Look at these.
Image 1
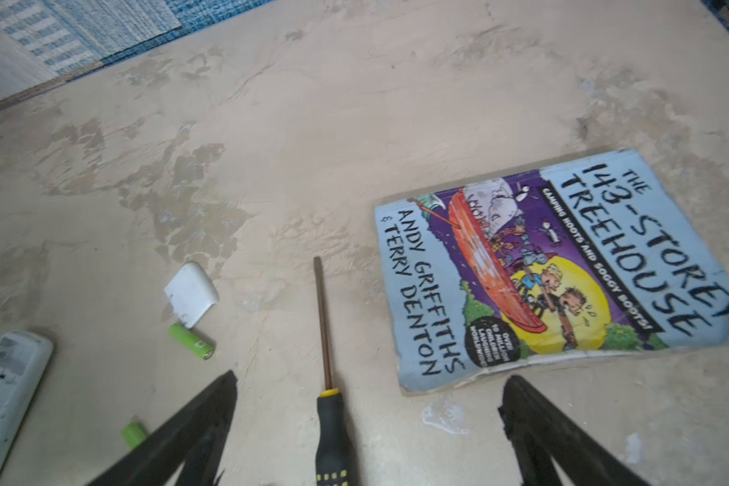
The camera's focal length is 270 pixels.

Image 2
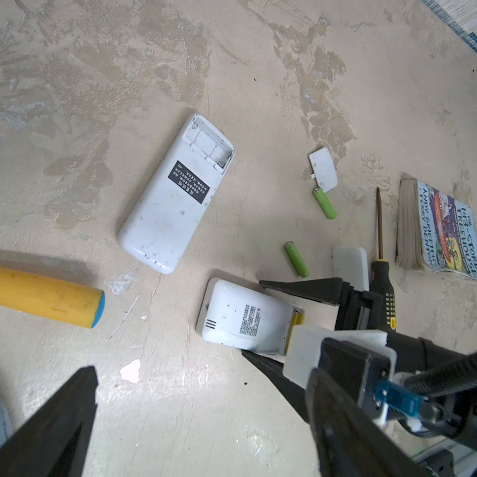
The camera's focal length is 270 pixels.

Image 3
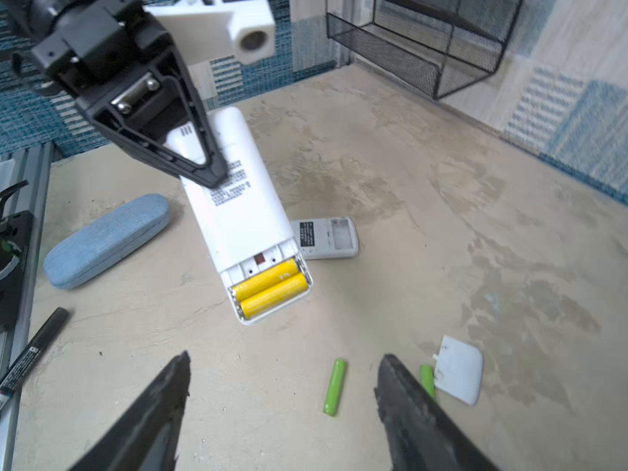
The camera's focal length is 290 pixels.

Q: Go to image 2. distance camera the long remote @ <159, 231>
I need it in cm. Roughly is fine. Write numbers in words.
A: twenty-two centimetres
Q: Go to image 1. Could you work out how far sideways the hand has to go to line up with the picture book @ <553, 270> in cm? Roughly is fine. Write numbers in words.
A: right: twelve centimetres
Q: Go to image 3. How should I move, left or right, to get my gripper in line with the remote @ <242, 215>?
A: left
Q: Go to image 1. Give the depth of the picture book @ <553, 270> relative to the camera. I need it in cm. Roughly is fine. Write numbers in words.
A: eighteen centimetres
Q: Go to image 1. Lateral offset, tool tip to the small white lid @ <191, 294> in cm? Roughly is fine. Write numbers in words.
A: left: sixteen centimetres
